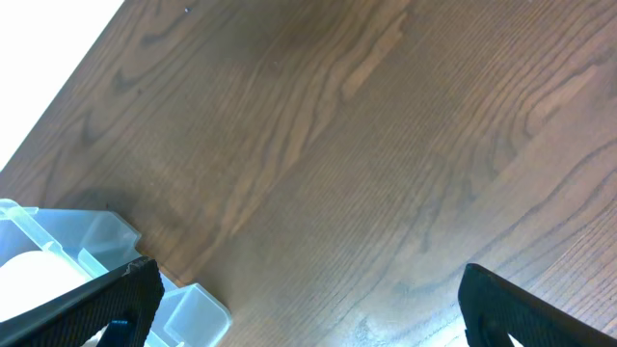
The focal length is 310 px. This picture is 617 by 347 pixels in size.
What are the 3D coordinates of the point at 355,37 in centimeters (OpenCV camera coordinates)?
(5.9, -16.1, 37.2)

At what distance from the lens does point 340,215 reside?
0.37 metres

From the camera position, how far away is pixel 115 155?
442mm

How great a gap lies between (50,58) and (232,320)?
0.44 meters

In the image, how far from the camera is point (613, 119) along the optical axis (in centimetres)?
31.1

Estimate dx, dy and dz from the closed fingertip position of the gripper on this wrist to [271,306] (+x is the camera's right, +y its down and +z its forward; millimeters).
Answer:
(-42, 130, 286)

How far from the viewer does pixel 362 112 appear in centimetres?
36.6

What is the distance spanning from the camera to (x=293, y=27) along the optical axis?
39.0 cm

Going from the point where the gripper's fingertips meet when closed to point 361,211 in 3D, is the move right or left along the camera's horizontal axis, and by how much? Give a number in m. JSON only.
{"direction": "right", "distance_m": 0.064}

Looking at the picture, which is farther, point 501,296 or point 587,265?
point 587,265

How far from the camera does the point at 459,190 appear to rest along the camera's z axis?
0.34 metres

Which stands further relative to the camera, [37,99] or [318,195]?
[37,99]

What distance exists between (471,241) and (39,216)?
1.494 ft

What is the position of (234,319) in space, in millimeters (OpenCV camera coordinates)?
(-89, 185, 391)

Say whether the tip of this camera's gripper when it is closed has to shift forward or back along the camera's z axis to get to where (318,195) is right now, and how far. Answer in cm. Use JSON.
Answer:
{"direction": "forward", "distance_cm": 27.9}

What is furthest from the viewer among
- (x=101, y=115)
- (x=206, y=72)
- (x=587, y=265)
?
(x=101, y=115)

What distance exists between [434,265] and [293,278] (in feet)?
0.53

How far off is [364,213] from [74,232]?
1.077 feet

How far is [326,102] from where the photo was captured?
37.6 cm

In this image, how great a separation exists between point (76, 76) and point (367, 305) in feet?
1.70

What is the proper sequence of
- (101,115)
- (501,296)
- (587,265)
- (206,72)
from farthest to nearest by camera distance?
(101,115) > (206,72) > (587,265) > (501,296)

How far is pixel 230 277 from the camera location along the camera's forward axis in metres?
0.39

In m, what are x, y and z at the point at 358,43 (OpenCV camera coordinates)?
(0.062, -0.152, 0.370)

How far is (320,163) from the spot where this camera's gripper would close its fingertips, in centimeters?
28.4

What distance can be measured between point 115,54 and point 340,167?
1.201ft

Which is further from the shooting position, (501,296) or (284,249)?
(284,249)

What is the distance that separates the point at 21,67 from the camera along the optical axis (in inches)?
16.23
